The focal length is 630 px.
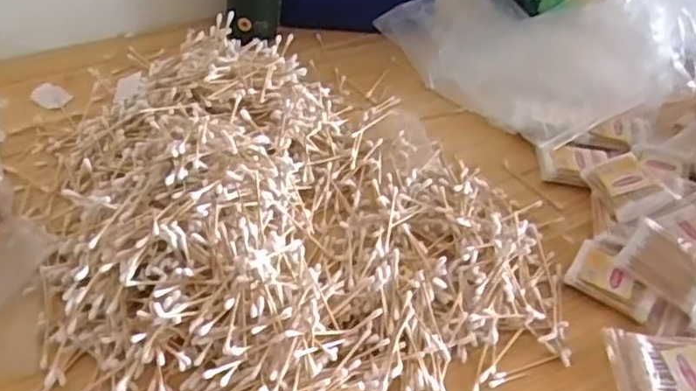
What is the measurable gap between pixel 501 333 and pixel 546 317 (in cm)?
4.4

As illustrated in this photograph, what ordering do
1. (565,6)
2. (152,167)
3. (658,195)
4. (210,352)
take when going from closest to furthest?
(210,352) < (152,167) < (658,195) < (565,6)

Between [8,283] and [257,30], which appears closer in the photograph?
[8,283]

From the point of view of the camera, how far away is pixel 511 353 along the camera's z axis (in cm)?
52.1

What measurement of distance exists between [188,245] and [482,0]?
0.536 meters

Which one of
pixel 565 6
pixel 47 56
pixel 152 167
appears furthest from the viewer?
pixel 565 6

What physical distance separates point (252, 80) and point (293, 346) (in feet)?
0.940

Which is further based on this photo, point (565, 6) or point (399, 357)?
point (565, 6)

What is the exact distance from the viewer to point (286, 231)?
0.555m

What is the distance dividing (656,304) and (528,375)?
13.9 cm

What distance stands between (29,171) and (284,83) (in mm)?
265

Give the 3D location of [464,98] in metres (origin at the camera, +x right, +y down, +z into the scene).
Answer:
(0.139, -0.116, 0.752)

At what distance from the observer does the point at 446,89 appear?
0.754 m

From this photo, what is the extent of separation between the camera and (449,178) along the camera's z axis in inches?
25.54

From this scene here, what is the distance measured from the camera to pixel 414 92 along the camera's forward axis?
2.498 ft

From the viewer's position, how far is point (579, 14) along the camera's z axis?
835 millimetres

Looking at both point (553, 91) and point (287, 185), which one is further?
point (553, 91)

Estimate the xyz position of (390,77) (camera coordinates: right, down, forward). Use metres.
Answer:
(0.053, -0.147, 0.781)

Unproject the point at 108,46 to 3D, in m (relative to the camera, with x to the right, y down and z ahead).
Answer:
(-0.296, -0.184, 0.767)

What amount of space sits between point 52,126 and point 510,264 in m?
0.483

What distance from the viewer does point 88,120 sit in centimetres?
63.9

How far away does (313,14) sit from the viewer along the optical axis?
83.2 centimetres

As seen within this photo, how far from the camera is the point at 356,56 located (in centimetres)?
81.1
